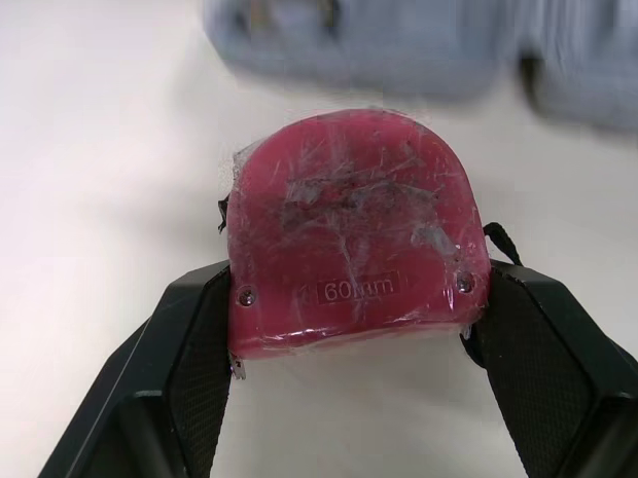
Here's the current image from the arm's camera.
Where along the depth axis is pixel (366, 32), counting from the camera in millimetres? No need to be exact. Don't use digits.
one hundred sixty-seven millimetres
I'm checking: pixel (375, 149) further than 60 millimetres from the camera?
yes
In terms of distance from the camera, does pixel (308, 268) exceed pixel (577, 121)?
no
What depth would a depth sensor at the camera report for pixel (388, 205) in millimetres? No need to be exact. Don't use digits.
eighty-nine millimetres
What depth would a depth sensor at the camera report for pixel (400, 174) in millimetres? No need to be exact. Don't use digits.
ninety-two millimetres
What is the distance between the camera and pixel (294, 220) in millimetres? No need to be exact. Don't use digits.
ninety millimetres
